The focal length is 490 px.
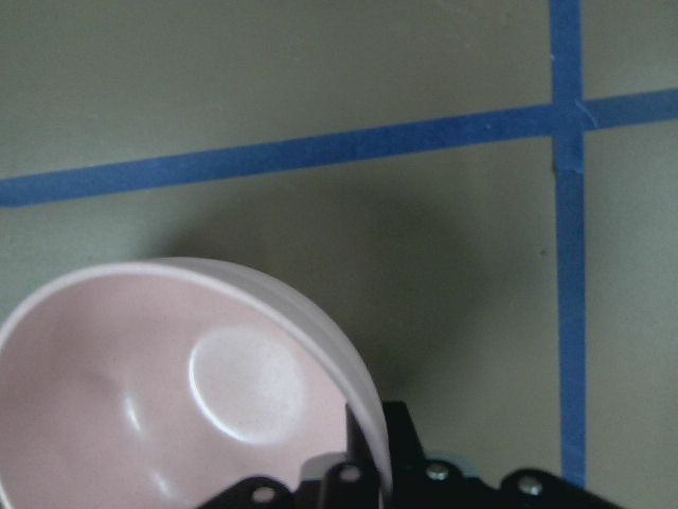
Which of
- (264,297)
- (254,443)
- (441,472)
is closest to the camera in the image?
(441,472)

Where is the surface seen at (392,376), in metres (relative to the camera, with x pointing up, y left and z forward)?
(-0.045, -0.020, 0.184)

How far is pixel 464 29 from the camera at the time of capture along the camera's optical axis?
6.04 inches

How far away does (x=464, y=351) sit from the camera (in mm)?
181

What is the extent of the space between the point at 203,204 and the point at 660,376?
0.18 m

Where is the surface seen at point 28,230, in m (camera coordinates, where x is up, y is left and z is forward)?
(0.009, 0.109, 0.171)

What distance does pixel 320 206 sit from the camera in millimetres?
168

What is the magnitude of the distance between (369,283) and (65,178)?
0.11m

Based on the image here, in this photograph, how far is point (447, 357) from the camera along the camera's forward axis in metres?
0.18

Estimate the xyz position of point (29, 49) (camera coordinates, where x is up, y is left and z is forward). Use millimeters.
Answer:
(66, 100, 156)

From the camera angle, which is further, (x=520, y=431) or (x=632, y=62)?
(x=520, y=431)

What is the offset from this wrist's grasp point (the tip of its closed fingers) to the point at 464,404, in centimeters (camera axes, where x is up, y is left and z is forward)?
(0.2, -3.5, 2.6)

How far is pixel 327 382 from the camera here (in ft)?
0.54

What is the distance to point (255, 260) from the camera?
173mm

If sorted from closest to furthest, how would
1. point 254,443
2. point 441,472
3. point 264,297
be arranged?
point 441,472 < point 264,297 < point 254,443

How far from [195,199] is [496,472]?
15.5 centimetres

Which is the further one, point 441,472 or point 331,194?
point 331,194

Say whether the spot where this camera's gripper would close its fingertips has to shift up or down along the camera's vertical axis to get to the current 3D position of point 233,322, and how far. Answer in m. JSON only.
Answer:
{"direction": "up", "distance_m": 0.035}

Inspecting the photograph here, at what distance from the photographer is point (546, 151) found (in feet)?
0.53

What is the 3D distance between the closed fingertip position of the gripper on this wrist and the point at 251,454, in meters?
0.05

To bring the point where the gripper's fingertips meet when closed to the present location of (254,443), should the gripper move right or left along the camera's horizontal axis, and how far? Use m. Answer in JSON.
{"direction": "left", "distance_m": 0.043}

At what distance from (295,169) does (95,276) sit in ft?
0.23

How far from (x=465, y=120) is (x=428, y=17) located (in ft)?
0.11

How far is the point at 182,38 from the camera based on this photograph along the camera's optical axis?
15.5 cm

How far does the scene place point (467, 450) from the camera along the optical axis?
19.2 centimetres

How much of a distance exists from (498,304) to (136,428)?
5.27 inches

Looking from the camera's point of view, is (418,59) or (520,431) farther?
(520,431)
